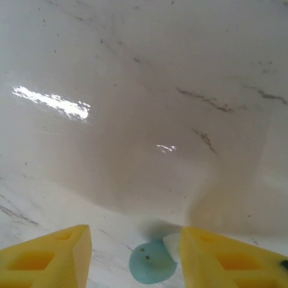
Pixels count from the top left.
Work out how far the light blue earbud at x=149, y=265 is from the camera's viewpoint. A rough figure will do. 4 inches
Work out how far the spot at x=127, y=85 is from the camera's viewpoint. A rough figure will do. 3 inches
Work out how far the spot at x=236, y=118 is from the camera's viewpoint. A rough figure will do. 3 inches
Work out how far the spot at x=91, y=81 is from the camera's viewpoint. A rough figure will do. 3 inches
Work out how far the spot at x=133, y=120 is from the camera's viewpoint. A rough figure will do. 3 inches
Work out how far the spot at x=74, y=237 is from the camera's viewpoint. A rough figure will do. 3 inches
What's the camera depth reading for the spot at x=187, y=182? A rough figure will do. 3 inches
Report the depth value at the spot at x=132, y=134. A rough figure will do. 3 inches
